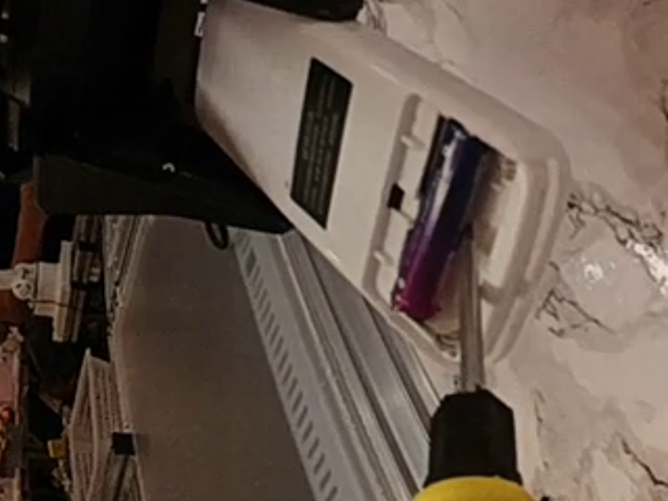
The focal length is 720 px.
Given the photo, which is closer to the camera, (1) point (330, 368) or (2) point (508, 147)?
(2) point (508, 147)

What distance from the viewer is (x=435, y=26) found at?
0.34 m

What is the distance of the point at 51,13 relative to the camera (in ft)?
0.59

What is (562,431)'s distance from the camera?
235mm

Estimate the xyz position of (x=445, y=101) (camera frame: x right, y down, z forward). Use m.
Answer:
(0.021, -0.028, 0.134)

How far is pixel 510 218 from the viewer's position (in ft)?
0.43

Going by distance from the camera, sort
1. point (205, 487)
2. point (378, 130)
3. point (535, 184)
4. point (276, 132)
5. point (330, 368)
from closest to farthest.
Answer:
point (535, 184) → point (378, 130) → point (276, 132) → point (330, 368) → point (205, 487)

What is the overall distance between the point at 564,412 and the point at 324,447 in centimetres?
18.0

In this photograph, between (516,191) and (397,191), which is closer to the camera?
(516,191)

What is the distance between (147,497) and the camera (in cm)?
74.3

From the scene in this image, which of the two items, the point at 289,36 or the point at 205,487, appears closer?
the point at 289,36

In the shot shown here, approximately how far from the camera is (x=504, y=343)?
14.4 centimetres

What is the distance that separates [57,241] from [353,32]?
142.1 centimetres

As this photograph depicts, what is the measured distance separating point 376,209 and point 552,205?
4.0cm

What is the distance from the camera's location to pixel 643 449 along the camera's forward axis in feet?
0.67

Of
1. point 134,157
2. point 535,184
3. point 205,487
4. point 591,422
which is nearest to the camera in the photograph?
point 535,184

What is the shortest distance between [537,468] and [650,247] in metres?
0.09

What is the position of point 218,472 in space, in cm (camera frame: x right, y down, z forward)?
(-9.2, 17.1, 53.7)

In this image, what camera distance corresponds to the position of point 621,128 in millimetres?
224

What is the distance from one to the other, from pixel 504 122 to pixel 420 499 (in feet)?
0.23

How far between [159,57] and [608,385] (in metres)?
0.18

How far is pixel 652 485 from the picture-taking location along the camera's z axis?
198mm

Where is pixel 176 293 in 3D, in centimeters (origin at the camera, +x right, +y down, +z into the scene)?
(-15.1, 4.2, 68.2)
